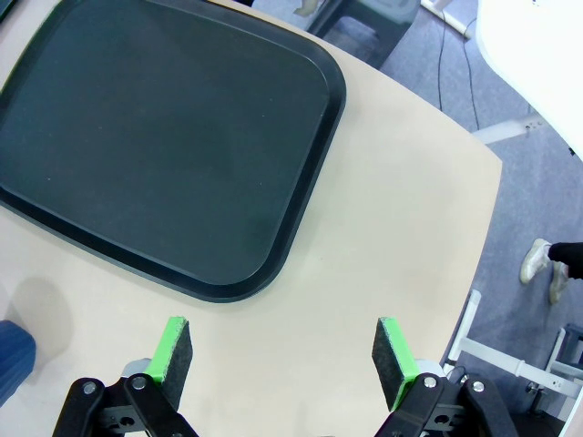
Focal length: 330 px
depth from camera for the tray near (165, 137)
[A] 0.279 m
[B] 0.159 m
A
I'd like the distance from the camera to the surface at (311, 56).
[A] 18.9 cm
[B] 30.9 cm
B
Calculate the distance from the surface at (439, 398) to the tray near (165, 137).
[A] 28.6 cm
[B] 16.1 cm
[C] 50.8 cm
A
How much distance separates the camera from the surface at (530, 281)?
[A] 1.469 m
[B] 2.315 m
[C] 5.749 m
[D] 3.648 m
A
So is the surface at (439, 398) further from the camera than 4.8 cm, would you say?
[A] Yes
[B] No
A
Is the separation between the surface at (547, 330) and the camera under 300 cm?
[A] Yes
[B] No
A
